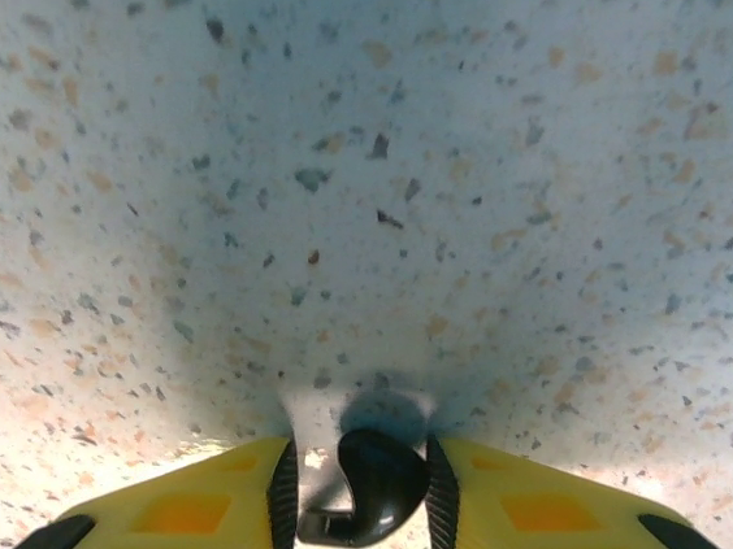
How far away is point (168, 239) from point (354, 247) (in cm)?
2.7

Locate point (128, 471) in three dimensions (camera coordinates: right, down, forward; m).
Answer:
(-0.045, 0.037, 0.094)

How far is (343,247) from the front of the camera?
7.3 cm

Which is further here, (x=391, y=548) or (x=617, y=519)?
(x=391, y=548)

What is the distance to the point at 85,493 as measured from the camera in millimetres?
97

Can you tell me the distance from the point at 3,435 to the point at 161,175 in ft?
0.203

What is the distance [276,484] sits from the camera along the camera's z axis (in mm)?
75

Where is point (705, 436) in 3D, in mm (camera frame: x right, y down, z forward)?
(60, 29, 90)

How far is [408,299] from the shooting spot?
0.077 m

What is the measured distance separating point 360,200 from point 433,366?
0.031 m

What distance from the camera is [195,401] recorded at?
0.283 ft

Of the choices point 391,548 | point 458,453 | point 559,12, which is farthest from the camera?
point 391,548

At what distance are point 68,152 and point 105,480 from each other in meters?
0.064

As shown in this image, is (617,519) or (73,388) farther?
(73,388)

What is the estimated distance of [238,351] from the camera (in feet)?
0.267

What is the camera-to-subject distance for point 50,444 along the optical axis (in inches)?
3.59

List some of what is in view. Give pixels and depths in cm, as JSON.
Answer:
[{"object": "black earbud", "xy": [376, 482], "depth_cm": 8.6}]

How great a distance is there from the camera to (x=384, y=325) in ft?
0.259
